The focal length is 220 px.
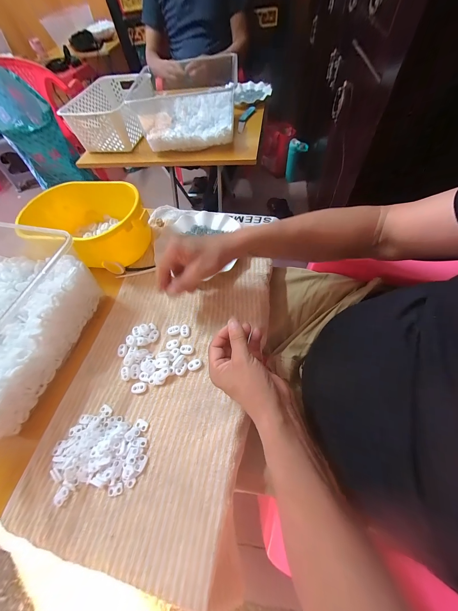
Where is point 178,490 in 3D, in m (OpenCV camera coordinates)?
(-0.064, 0.231, 0.273)

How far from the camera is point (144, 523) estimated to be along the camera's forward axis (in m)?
0.261

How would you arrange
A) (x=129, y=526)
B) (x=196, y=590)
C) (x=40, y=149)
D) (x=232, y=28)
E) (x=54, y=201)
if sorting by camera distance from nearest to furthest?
(x=196, y=590)
(x=129, y=526)
(x=54, y=201)
(x=40, y=149)
(x=232, y=28)

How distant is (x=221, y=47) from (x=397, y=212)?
1.460 meters

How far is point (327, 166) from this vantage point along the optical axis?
1352mm

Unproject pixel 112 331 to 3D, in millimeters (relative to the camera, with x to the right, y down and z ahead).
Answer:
(-209, 46, 394)

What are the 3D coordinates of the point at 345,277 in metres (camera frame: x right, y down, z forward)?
(0.235, -0.055, 0.440)

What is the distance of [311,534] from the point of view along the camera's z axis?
0.654ft

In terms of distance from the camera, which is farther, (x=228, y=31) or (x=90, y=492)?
(x=228, y=31)

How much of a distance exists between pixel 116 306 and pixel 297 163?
55.44 inches

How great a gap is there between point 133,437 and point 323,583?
9.70 inches

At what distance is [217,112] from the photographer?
2.318ft

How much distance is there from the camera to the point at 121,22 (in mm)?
1196

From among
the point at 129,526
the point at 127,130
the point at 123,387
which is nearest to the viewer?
the point at 129,526

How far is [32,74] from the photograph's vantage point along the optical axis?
101.4cm

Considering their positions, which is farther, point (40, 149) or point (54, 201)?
point (40, 149)

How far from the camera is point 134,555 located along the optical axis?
0.813 feet

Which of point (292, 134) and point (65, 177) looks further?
point (292, 134)

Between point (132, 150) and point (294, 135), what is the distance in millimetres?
1097

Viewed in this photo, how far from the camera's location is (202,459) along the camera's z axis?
28.6 centimetres

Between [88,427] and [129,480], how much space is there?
95 mm

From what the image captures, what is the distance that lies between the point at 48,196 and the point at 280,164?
1.470m

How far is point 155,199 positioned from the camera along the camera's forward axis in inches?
54.50
